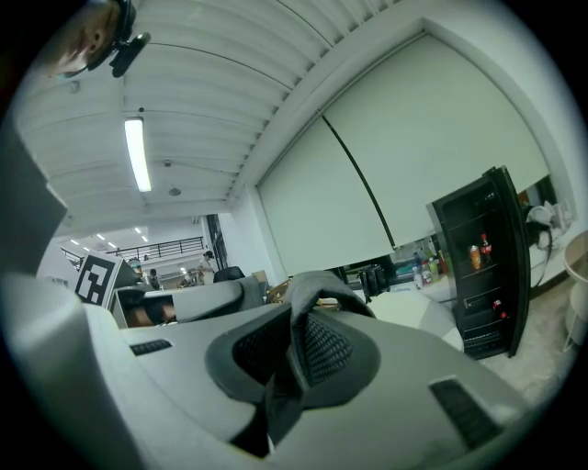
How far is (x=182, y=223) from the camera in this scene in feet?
19.645

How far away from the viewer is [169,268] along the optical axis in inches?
197.71

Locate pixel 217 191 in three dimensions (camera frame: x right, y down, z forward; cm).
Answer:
(-171.9, -91.7, 277.9)

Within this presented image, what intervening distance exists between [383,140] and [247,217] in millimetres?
2429

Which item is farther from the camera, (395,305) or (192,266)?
(192,266)

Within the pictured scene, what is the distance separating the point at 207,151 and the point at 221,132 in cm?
41.3

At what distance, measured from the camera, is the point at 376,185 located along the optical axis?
1.153 meters

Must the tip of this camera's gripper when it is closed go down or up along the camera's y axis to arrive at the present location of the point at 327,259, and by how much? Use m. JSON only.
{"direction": "down", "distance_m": 0.277}

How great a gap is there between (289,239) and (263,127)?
5.754 ft

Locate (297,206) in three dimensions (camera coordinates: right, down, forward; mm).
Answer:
(32, -375, 1927)

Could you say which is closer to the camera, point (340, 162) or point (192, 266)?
point (340, 162)

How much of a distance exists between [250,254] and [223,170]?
5.702 feet

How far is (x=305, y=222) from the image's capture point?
73.27 inches

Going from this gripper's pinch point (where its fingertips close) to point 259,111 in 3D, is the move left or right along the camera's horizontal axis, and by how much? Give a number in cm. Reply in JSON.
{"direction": "left", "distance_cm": 46.5}

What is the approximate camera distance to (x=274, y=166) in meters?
2.155

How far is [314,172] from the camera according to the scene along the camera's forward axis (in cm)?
162.3

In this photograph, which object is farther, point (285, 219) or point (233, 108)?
point (285, 219)

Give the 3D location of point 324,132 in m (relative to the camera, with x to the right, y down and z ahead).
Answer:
(0.353, -1.188, 1.421)

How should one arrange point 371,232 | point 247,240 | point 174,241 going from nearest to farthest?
point 371,232 < point 247,240 < point 174,241

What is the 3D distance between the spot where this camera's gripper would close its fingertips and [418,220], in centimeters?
133.9

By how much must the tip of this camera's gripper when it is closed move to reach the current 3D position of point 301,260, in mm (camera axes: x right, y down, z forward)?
(108, 352, 1909)

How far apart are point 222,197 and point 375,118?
3.280 metres

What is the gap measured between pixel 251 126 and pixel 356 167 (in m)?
1.568

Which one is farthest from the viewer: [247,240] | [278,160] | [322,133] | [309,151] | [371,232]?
[247,240]

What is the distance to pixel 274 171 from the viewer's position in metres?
2.179

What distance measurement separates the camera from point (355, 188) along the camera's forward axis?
1307 millimetres

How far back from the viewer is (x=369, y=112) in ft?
3.339
